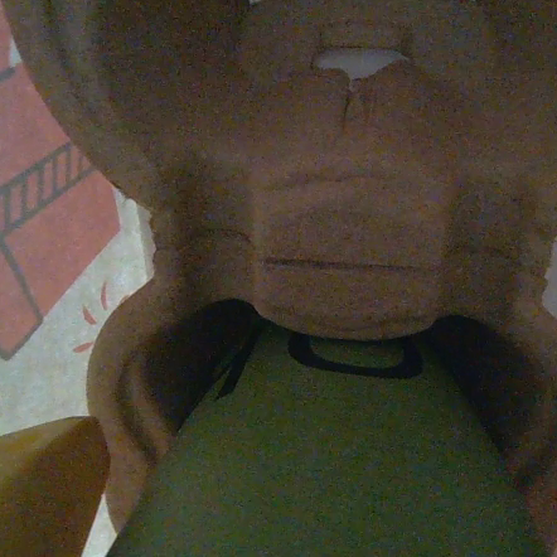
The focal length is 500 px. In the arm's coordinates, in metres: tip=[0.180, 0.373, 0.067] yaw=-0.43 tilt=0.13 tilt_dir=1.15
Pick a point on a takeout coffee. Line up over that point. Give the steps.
Takeout coffee: at (335, 469)
Where the gripper would land: (348, 317)
Error right in the picture ≈ -0.001 m
Error up in the picture ≈ 0.017 m (as if seen from straight overhead; perspective puts the point's pixel below the landing spot)
Picture right, in the arm's axes = (cos(yaw), sin(yaw)) = (cos(-0.43), sin(-0.43)) = (0.909, -0.417)
Picture up, in the arm's axes = (-sin(yaw), cos(yaw)) = (0.417, 0.909)
Move = error right × picture right + error up × picture up = -0.001 × (0.909, -0.417) + 0.017 × (0.417, 0.909) = (0.006, 0.016) m
Target = tip + move = (0.180, 0.373) + (0.006, 0.016) = (0.186, 0.389) m
Length of the move = √(0.006² + 0.016²) = 0.017 m
Lined up before the move (within 0.02 m)? 0.017 < 0.02, so yes
